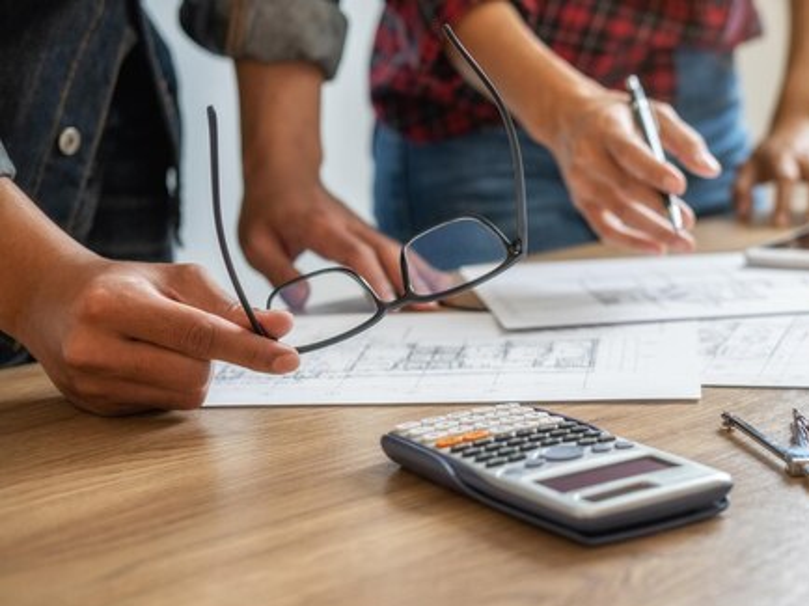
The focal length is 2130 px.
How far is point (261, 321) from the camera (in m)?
1.066
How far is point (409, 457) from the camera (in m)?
0.990
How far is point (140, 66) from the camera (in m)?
1.353
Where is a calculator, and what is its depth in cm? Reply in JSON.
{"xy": [560, 470], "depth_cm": 94.6}
